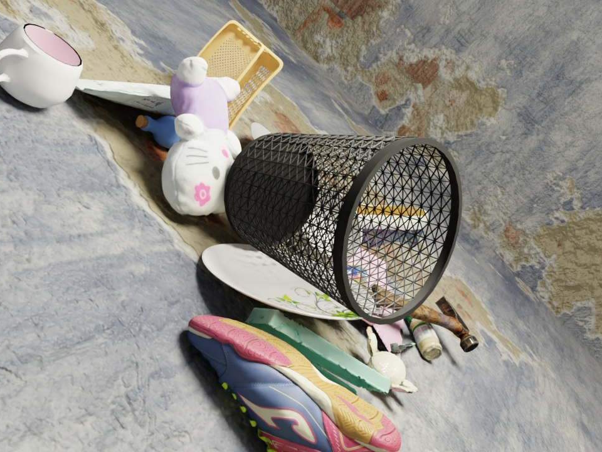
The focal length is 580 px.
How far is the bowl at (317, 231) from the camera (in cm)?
98.2
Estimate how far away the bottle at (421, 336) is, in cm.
105.6
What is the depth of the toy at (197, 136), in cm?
78.1
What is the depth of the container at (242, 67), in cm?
104.9
